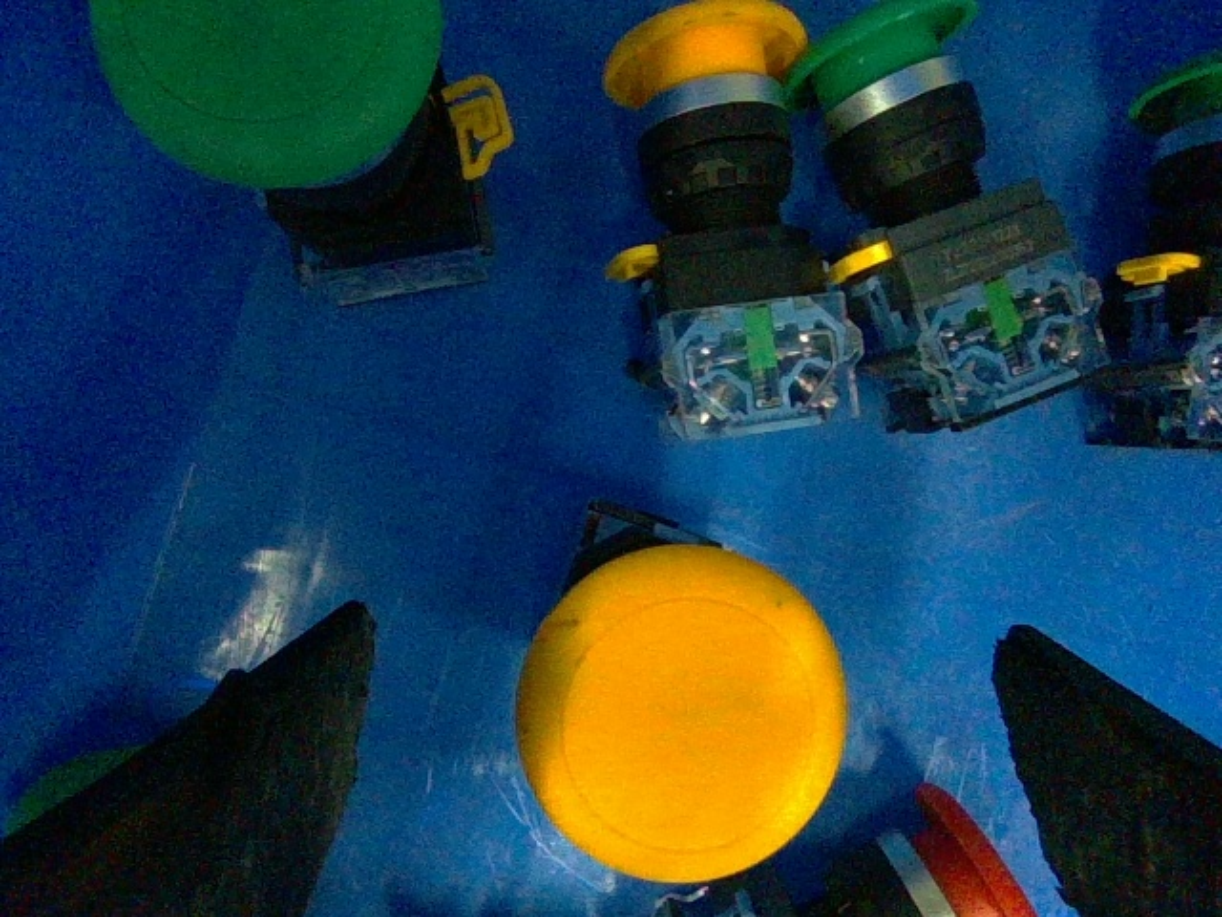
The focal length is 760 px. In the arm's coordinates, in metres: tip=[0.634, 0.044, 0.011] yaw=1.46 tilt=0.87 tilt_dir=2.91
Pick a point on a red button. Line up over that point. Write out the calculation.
Red button: at (934, 862)
Going straight down, the gripper lands at: (674, 627)
Gap right in the picture ~ 0.060 m
Gap up in the picture ~ -0.036 m
Picture right, in the arm's axes = (cos(yaw), sin(yaw)) = (cos(1.46), sin(1.46)) = (0.111, 0.994)
Picture up, in the arm's axes = (-sin(yaw), cos(yaw)) = (-0.994, 0.111)
Move = gap right * picture right + gap up * picture up = 0.060 * (0.111, 0.994) + (-0.036) * (-0.994, 0.111) = (0.042, 0.056) m
Goal = tip + move = (0.634, 0.044) + (0.042, 0.056) = (0.676, 0.100) m
Length of the move = sqrt(0.042**2 + 0.056**2) = 0.070 m
Lined up to begin with (within 0.02 m)? 0.070 >= 0.02, so no
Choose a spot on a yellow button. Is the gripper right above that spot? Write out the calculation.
Yellow button: at (682, 713)
Going straight down, the gripper lands at: (674, 627)
Gap right in the picture ~ -0.004 m
Gap up in the picture ~ -0.011 m
Picture right, in the arm's axes = (cos(yaw), sin(yaw)) = (cos(1.46), sin(1.46)) = (0.111, 0.994)
Picture up, in the arm's axes = (-sin(yaw), cos(yaw)) = (-0.994, 0.111)
Move = gap right * picture right + gap up * picture up = -0.004 * (0.111, 0.994) + (-0.011) * (-0.994, 0.111) = (0.010, -0.005) m
Goal = tip + move = (0.634, 0.044) + (0.010, -0.005) = (0.644, 0.039) m
Length of the move = sqrt(0.010**2 + (-0.005)**2) = 0.011 m
Lined up (within 0.02 m)? 0.011 < 0.02, so yes
